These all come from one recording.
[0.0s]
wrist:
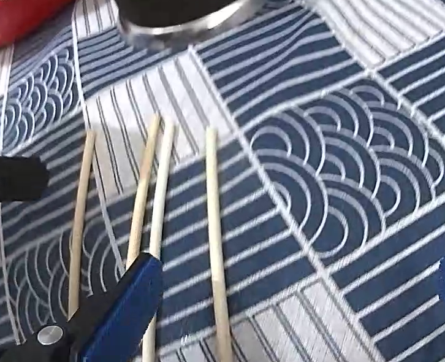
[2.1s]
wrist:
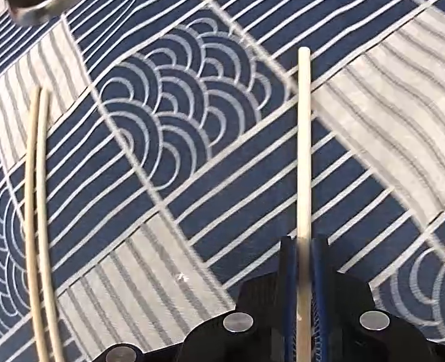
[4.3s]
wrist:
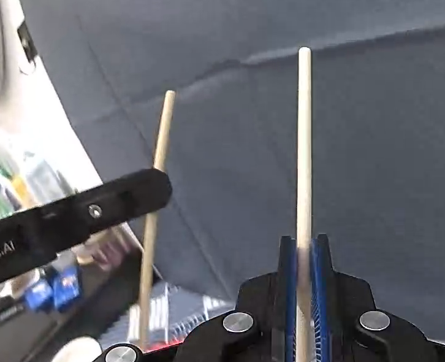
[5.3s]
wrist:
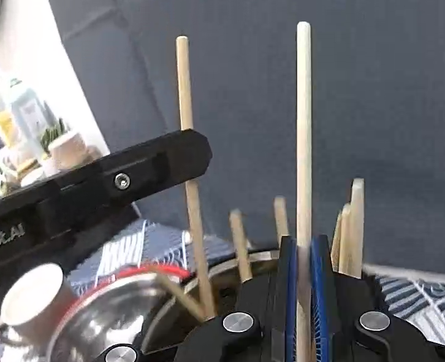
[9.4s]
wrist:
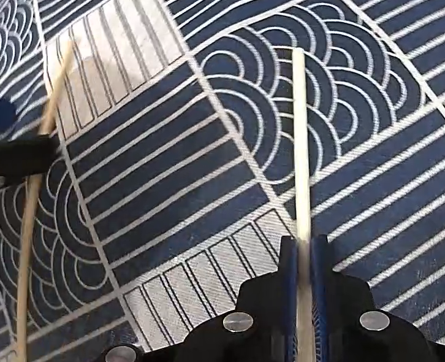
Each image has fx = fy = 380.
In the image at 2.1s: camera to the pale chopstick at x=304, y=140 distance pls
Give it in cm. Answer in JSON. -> {"result_cm": 14.2}
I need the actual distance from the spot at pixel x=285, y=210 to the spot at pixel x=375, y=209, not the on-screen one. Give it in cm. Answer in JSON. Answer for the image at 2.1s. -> {"result_cm": 3.3}
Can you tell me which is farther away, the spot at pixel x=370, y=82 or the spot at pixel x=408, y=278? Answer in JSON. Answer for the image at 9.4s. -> {"result": "spot at pixel x=370, y=82"}
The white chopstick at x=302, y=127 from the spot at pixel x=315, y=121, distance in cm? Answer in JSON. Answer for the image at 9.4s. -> {"result_cm": 0.6}
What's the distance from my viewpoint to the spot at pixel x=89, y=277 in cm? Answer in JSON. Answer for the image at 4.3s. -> {"result_cm": 63.1}
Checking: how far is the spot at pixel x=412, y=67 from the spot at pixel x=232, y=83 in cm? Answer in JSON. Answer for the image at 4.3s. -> {"result_cm": 14.0}
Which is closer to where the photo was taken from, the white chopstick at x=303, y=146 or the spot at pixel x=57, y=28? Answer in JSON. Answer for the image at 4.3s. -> {"result": "white chopstick at x=303, y=146"}
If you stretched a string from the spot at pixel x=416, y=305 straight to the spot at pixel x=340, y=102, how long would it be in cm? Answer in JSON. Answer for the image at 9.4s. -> {"result_cm": 8.2}
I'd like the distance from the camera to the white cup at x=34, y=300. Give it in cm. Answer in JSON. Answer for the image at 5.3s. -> {"result_cm": 39.0}
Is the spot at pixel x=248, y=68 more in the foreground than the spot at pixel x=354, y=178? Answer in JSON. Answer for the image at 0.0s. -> {"result": false}
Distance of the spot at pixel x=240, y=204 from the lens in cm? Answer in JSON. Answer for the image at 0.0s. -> {"result_cm": 15.9}
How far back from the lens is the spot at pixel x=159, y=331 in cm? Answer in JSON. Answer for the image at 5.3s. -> {"result_cm": 16.2}
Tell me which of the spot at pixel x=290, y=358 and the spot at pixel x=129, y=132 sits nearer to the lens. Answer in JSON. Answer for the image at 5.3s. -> {"result": "spot at pixel x=290, y=358"}
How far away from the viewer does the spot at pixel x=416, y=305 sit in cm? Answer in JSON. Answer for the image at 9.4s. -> {"result_cm": 11.3}
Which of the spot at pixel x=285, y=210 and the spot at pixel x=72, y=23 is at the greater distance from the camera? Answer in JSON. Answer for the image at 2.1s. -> {"result": "spot at pixel x=72, y=23"}
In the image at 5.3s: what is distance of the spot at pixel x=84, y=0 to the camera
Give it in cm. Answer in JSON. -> {"result_cm": 40.5}
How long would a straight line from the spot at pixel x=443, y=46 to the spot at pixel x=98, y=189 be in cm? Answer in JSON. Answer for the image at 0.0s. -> {"result_cm": 19.7}
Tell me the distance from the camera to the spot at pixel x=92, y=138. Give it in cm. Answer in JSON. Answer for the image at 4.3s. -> {"result_cm": 51.8}
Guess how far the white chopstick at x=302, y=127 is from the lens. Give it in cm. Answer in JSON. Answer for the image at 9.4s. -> {"result_cm": 14.1}
